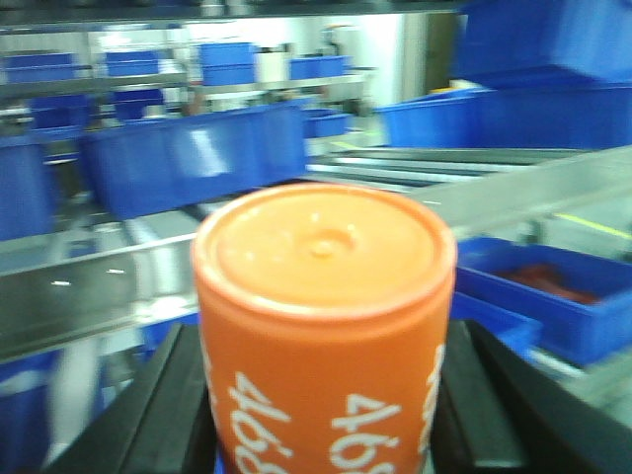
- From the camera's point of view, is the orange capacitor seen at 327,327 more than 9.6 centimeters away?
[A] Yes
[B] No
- B
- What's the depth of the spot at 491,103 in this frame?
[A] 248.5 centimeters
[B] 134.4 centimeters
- B
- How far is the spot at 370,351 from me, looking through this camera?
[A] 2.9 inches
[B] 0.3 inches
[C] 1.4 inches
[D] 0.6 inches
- A
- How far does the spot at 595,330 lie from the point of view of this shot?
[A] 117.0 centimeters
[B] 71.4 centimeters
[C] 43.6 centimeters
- A
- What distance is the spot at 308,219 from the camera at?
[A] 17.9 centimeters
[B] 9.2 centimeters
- B
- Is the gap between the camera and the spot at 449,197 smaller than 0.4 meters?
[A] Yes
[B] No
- B
